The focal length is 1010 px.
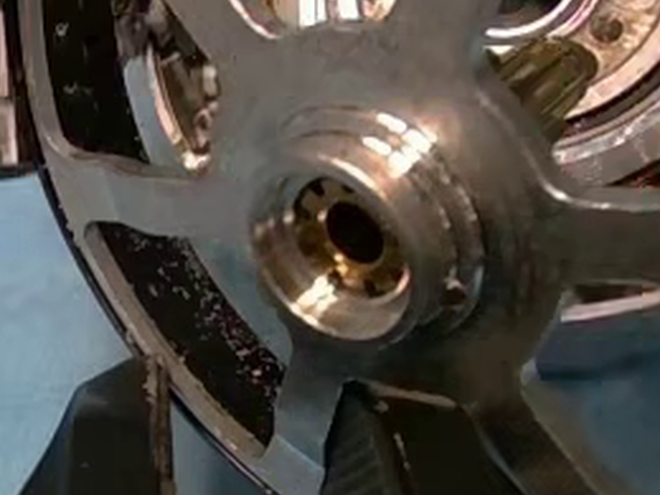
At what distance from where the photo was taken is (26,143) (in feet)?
0.314

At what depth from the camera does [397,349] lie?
90 mm

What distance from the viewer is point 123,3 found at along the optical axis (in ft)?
0.377

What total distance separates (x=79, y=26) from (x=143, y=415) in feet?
0.154

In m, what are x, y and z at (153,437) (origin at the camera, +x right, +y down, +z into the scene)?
(-0.014, 0.015, 0.079)

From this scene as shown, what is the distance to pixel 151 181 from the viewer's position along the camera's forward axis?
3.89 inches

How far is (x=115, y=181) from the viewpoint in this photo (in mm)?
102

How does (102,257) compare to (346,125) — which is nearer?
(346,125)

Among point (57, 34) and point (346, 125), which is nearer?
point (346, 125)

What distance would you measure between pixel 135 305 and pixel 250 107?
1.38 inches

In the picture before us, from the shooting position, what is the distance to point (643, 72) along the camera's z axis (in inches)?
4.85

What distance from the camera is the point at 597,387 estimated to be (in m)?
0.137

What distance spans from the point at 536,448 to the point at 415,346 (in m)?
0.014

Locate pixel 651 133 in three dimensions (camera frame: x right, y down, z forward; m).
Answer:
(0.035, -0.013, 0.121)

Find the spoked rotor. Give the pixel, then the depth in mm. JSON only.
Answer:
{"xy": [409, 199], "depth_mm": 79}

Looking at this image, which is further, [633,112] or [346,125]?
[633,112]

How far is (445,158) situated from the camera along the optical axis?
8.0cm

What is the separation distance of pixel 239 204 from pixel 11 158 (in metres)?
0.022
